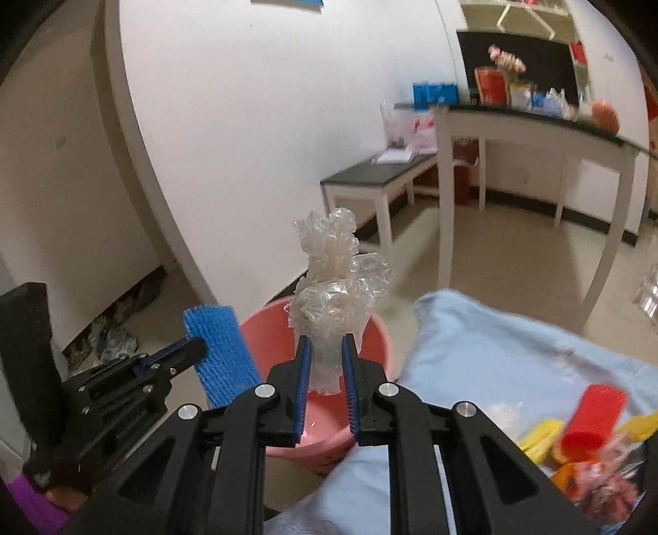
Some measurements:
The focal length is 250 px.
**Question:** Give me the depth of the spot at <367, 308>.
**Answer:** 13.6cm.

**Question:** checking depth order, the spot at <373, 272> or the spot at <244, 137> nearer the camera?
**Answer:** The spot at <373, 272>.

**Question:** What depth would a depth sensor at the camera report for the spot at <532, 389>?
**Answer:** 18.8cm.

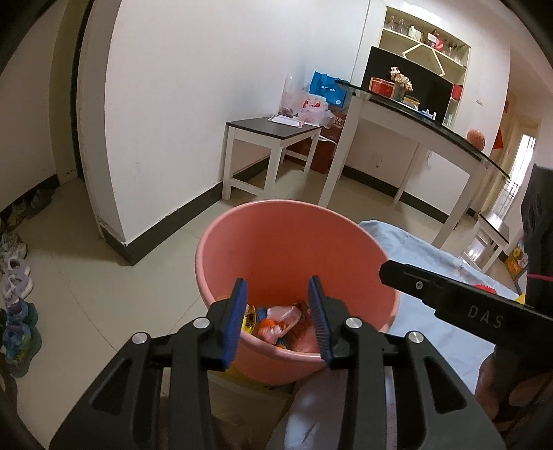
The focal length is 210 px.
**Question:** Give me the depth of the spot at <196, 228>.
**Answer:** 96.6cm.

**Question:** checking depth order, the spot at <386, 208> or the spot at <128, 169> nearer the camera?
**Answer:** The spot at <128, 169>.

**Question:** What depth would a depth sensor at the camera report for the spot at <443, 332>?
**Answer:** 19.9cm.

